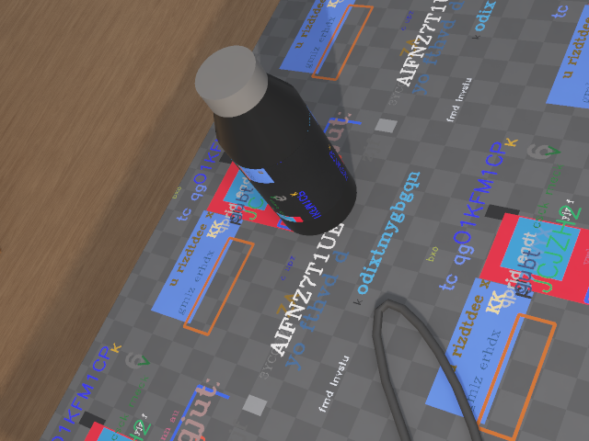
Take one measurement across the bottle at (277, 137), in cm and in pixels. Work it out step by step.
Real size ≈ 4.3 cm
Opposite edges: (239, 168), (310, 111)
Size in the image = sqrt((310 - 239)^2 + (168 - 111)^2) = 91 px
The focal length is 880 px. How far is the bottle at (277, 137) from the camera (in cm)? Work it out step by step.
Distance = focal length * real size / size in the image = 880 * 4.3 / 91 = 41.6 cm
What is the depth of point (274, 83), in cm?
40.1
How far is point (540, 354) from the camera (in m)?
0.384
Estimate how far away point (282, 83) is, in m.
0.407
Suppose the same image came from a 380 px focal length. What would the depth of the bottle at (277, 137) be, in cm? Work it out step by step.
Distance = focal length * real size / size in the image = 380 * 4.3 / 91 = 18.0 cm
